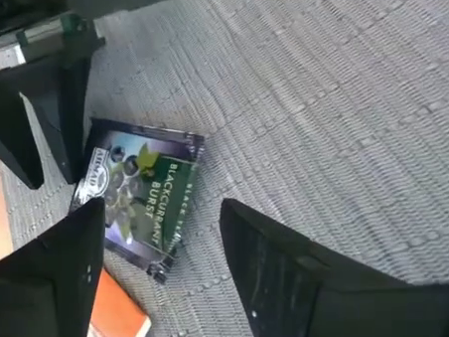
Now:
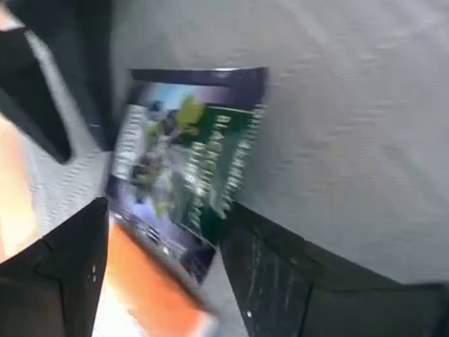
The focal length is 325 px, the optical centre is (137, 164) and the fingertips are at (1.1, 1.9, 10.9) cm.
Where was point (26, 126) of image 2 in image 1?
[5, 158]
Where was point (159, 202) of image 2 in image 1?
[124, 225]
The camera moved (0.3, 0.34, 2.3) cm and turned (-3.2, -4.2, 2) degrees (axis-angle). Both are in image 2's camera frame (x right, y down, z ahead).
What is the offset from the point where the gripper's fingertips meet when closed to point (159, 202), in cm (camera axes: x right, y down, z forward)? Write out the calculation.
Match in image 1: (124, 225)
Lens distortion: small
Without the rotation = (124, 225) rotated by (3.2, 4.2, -2) degrees = (150, 206)
Disparity in x = 150 − 159 = -9 px, too small to triangulate
Depth ≈ 11.9 cm
Right of the camera = (x − centre x) × depth ÷ focal length = (159 − 137) × 11.9 ÷ 325 = 0.8 cm
Down from the camera = (y − centre y) × depth ÷ focal length = (202 − 164) × 11.9 ÷ 325 = 1.4 cm
From the fingertips = (right, down, depth) − fingertips = (0.8, 1.4, 11.9) − (1.1, 1.9, 10.9) = (-0.3, -0.5, 1.0) cm
Would closing now pinch that exact spot? maybe
